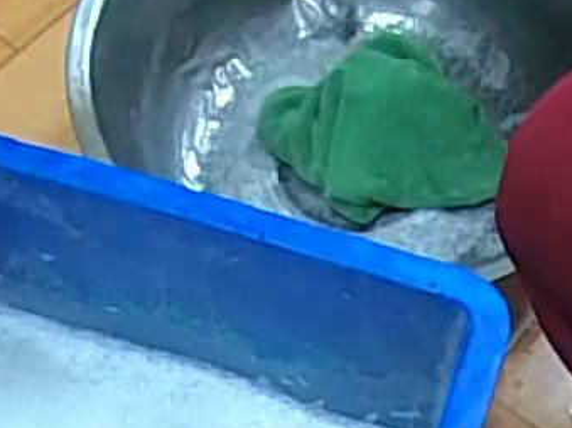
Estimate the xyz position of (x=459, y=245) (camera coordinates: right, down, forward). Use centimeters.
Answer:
(12.7, 2.3, 77.7)

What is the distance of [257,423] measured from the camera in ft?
2.185

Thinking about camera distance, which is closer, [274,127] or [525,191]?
[525,191]

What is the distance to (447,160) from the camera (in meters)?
0.775

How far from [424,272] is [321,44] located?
0.407m

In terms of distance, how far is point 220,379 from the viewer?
2.238 ft

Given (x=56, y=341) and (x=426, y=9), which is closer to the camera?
(x=56, y=341)

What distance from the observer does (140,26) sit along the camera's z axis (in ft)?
2.601

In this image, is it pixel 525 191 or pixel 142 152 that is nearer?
pixel 525 191

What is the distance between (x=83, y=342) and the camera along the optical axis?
2.278ft

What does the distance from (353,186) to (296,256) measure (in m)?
0.258

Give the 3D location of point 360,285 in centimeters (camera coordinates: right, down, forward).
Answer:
(3.6, 3.4, 51.3)

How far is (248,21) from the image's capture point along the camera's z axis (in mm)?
859

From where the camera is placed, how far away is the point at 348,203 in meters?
0.771

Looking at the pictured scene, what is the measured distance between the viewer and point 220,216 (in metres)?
0.517

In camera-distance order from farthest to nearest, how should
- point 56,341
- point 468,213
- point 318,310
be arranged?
1. point 468,213
2. point 56,341
3. point 318,310

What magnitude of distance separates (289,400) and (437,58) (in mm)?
327

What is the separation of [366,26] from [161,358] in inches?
13.29

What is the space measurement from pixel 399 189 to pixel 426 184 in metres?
0.020

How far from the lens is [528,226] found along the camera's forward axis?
1.560ft

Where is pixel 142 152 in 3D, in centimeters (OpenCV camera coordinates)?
(-10.3, -4.4, 78.2)

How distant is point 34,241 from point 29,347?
11.8cm

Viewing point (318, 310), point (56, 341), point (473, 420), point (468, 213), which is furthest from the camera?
point (468, 213)
